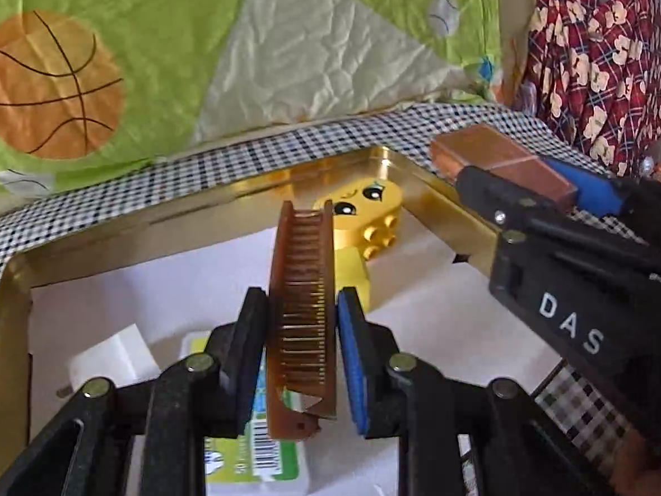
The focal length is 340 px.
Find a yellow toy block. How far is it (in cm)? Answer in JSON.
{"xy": [365, 205], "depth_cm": 21.1}
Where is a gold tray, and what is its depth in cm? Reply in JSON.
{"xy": [241, 208], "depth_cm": 23.3}
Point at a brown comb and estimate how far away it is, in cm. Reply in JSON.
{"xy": [303, 297], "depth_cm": 12.3}
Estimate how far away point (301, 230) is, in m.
0.147
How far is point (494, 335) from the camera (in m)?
0.156
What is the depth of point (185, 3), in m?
0.267
